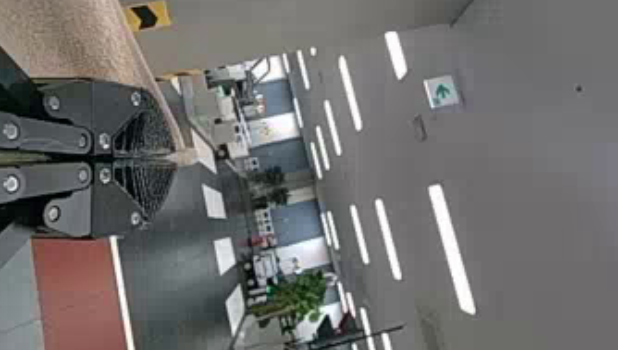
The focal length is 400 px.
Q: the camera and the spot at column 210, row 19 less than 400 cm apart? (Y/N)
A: Y
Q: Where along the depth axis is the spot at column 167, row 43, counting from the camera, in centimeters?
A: 228.7
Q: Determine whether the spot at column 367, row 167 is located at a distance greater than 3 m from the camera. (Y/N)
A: Y
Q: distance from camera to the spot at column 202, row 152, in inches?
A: 285.5
